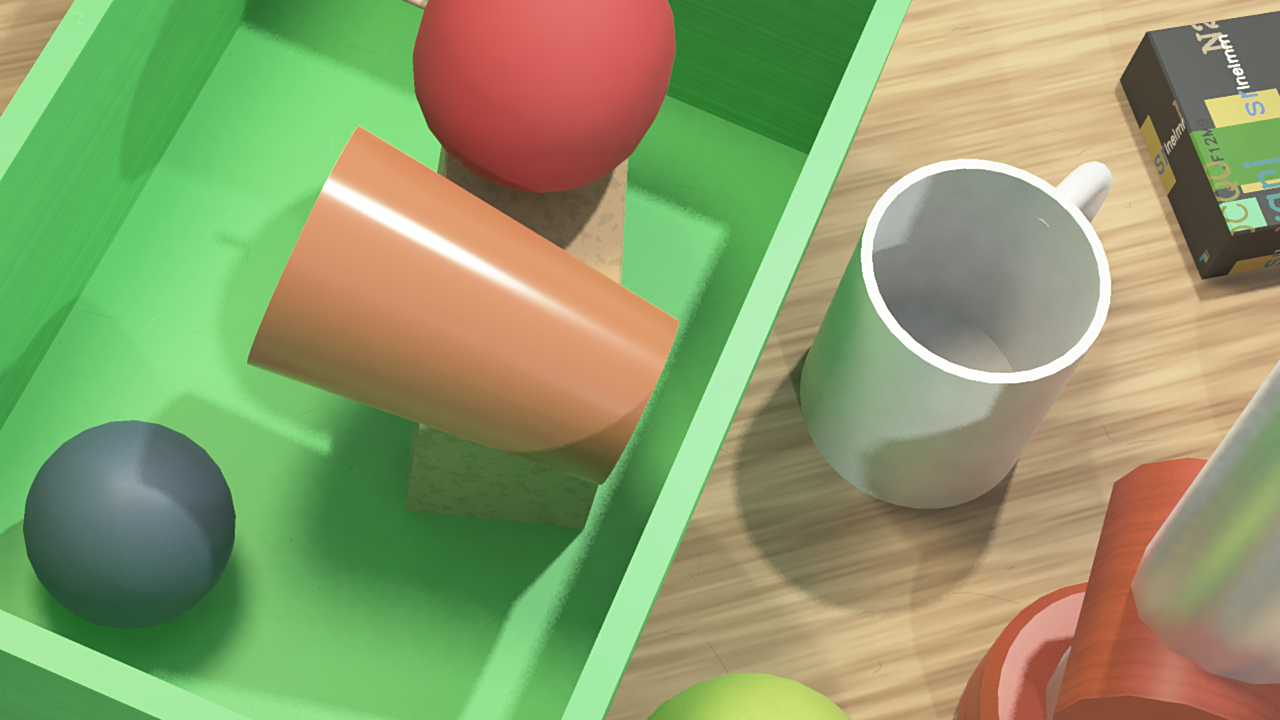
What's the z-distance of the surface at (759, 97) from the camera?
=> 83.2 cm
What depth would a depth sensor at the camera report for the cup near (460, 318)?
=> 67.1 cm
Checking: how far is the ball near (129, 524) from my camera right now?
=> 69.7 cm
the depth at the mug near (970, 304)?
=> 81.9 cm
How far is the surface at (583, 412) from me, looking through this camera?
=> 67.9 cm
